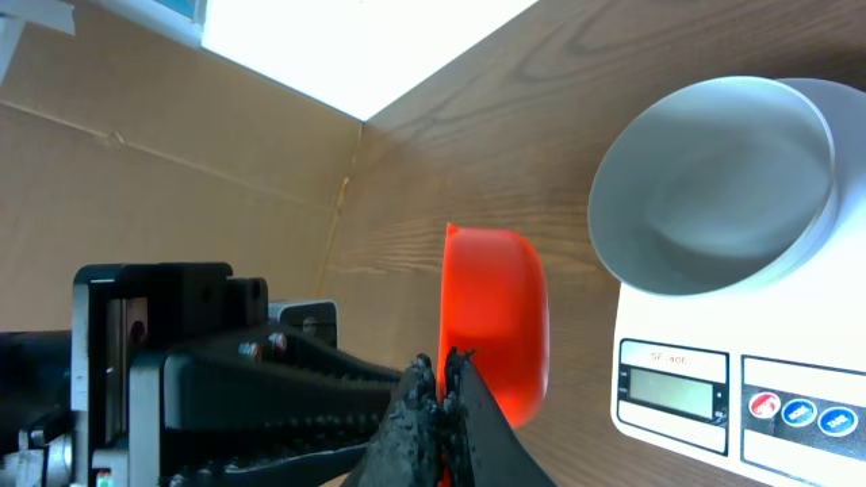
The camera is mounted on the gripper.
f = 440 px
Query: Which side should I shove the white scale seen at (738, 380) from, right or left, so it slides out of the frame across the closer side edge?
Result: Left
Query: In a left-to-right scan of the image, is the display met before or after the midpoint?
Result: After
Query: To slide the display away from the centre of the photo, which side of it should I push, right or left?
Result: Left
